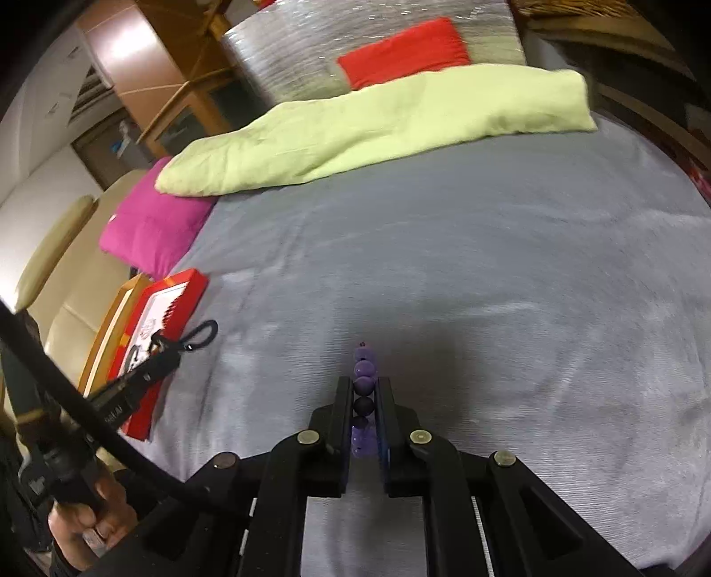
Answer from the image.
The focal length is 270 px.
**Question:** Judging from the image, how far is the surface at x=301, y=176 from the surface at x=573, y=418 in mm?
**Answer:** around 496 mm

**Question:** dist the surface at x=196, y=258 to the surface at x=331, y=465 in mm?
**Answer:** around 531 mm

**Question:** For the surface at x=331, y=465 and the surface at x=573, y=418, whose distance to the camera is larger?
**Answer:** the surface at x=573, y=418

